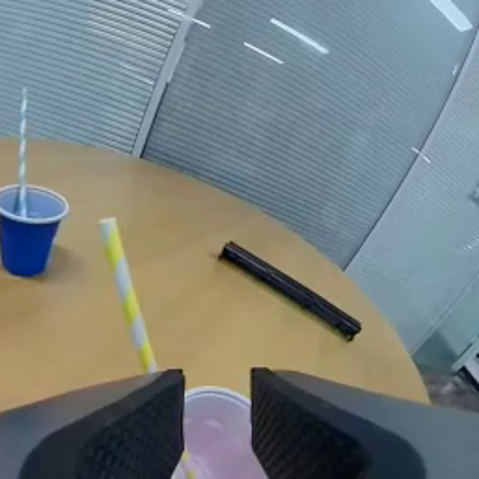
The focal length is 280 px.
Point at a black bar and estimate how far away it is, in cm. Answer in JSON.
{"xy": [349, 327], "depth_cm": 41.4}
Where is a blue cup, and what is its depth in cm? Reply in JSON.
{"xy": [25, 237], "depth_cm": 23.8}
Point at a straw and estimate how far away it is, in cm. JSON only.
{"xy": [25, 97], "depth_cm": 25.9}
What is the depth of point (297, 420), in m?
0.067
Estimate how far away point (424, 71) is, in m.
0.902
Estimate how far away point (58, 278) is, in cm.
28.8
